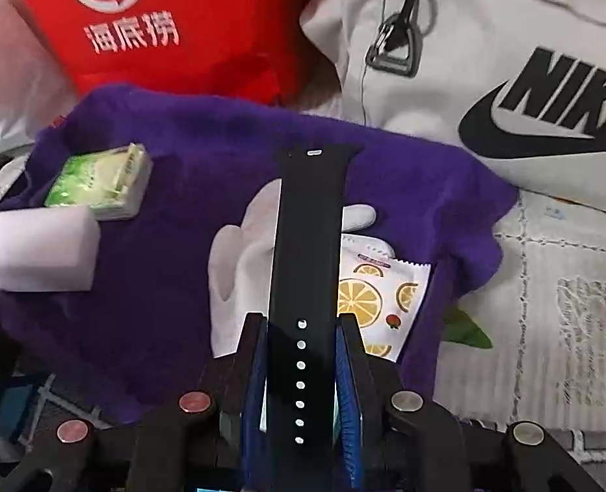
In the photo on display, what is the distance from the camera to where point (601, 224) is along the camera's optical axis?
22.1cm

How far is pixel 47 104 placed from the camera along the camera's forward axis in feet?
1.105

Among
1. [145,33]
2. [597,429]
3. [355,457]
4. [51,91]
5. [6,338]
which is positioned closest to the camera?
[355,457]

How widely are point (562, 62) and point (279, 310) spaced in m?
0.197

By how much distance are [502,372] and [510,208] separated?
107 mm

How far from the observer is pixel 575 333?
189 millimetres

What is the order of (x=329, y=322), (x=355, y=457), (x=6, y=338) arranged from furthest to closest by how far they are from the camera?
1. (x=6, y=338)
2. (x=329, y=322)
3. (x=355, y=457)

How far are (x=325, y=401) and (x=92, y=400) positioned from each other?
142 mm

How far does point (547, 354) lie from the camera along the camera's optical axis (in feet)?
0.612

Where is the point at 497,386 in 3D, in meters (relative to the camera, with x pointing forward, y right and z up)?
(0.184, 0.102, -0.075)

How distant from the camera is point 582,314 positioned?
0.193m

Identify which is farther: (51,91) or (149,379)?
(51,91)

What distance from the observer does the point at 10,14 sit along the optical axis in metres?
0.277

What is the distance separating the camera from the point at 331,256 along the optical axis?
121 mm

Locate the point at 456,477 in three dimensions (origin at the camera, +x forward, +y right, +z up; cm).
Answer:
(5.8, 2.7, -4.1)

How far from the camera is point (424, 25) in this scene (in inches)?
7.77

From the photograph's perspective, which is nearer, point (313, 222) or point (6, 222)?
point (313, 222)

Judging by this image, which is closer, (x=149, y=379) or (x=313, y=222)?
(x=313, y=222)

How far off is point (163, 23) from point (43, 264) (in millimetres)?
187

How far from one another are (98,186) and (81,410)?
0.152 meters

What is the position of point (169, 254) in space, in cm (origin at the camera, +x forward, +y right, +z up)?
(24.8, -8.6, -0.6)

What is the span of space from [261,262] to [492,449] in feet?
0.467

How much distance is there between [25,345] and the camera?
0.190m
